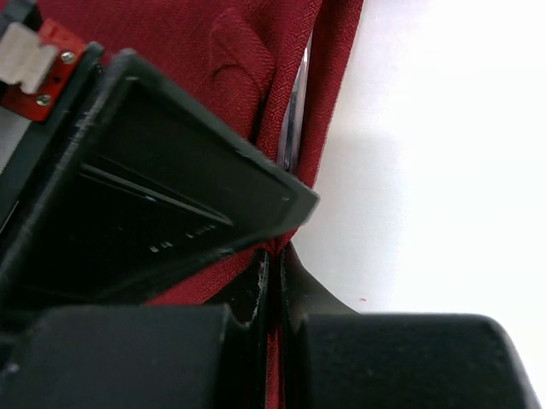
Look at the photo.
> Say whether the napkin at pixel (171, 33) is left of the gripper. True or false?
True.
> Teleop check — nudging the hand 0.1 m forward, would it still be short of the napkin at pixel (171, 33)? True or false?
False.
